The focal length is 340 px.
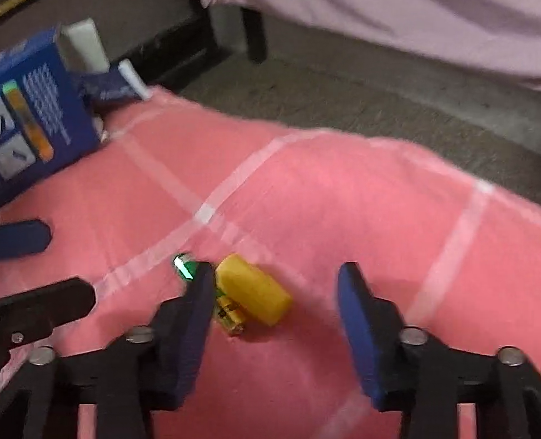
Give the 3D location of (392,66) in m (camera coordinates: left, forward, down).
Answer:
(-0.369, 0.902, -0.450)

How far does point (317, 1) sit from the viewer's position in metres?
0.767

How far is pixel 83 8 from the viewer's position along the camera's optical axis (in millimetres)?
828

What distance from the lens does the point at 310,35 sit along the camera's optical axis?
1001mm

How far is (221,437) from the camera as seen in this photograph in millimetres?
104

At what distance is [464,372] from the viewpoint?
69 mm

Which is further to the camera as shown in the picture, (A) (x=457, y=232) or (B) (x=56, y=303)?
(A) (x=457, y=232)

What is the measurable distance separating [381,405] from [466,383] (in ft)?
0.071

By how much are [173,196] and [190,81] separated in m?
1.175

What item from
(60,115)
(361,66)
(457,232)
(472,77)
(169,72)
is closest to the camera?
(457,232)

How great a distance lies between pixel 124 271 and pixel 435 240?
140mm

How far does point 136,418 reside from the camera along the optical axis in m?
0.055

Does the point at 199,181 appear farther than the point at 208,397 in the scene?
Yes

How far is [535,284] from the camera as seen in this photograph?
0.116 m

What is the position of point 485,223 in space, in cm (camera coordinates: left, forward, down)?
(-9.9, 13.6, 0.4)

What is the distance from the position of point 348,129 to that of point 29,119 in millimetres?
861

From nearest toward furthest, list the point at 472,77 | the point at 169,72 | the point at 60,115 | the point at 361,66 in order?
the point at 60,115 → the point at 472,77 → the point at 361,66 → the point at 169,72

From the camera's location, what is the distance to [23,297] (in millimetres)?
102

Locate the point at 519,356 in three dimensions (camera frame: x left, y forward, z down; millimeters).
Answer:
(-63, 65, 37)

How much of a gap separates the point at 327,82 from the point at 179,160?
3.252ft

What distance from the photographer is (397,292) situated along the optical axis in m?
0.128

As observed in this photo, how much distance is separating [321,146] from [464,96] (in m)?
0.869
